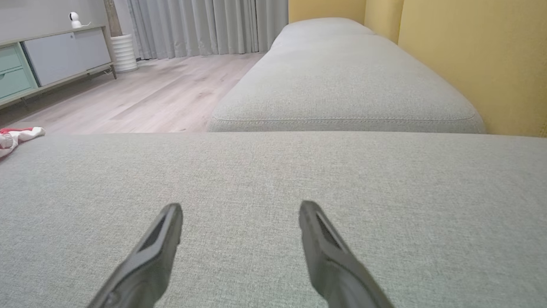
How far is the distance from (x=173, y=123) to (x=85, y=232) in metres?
1.453

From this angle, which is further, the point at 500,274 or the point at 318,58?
the point at 318,58

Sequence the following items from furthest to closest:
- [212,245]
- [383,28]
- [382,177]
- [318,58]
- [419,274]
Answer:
[383,28] > [318,58] > [382,177] > [212,245] > [419,274]

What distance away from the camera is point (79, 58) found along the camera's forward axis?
93.80 inches

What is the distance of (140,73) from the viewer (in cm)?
306.1

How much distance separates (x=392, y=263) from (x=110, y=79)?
3316 mm

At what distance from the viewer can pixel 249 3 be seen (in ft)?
11.468

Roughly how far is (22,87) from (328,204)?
247.7cm

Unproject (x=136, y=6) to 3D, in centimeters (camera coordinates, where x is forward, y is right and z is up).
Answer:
(364.7, -171.6, 185.6)

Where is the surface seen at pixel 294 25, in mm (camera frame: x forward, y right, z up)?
(2372, 152, 977)

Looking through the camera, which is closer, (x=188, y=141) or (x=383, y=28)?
(x=188, y=141)

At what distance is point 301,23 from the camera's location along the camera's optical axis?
234.5 cm

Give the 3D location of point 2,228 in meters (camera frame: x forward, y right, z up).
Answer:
(0.236, -0.258, -0.069)

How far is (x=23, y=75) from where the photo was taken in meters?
1.879

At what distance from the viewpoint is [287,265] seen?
7.65 inches

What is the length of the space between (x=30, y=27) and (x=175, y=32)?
1.715 metres

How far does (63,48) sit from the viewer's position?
220.7 centimetres

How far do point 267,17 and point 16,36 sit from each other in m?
2.479

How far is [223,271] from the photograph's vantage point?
0.190 m

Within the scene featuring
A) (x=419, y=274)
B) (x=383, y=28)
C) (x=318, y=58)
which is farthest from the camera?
(x=383, y=28)

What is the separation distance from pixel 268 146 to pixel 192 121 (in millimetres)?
1335

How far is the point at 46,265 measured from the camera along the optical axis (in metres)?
0.197

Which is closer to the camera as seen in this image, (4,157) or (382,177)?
(382,177)
